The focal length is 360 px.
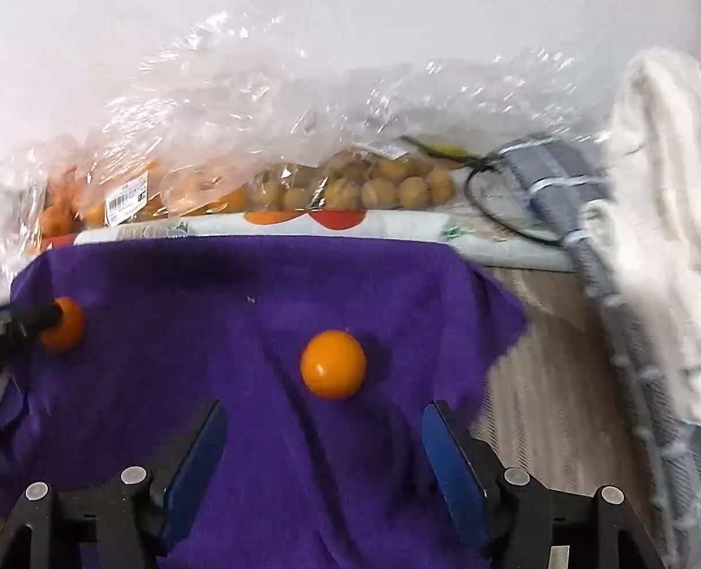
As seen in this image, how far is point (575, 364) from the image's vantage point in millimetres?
180

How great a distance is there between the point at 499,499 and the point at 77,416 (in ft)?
0.762

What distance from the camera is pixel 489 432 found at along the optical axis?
161 millimetres

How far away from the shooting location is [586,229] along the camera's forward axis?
169mm

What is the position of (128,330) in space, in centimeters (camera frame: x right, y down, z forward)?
(-14.9, 2.9, 20.4)

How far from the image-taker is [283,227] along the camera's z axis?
213 mm

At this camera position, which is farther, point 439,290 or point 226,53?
point 226,53

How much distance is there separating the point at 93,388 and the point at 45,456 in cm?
6.2

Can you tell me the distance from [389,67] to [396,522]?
0.255 meters

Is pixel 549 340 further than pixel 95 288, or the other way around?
pixel 95 288

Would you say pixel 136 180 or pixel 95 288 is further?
pixel 136 180

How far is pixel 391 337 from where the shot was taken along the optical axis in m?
0.187

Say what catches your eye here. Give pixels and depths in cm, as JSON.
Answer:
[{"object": "grey checked woven fabric", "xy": [623, 325], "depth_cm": 14.4}]

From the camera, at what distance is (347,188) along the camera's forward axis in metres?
0.252

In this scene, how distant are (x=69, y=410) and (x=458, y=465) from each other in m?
0.230

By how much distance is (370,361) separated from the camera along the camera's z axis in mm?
182

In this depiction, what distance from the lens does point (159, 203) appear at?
0.253 meters

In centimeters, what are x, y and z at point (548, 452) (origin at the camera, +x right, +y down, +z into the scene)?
(10.6, 8.5, 15.0)
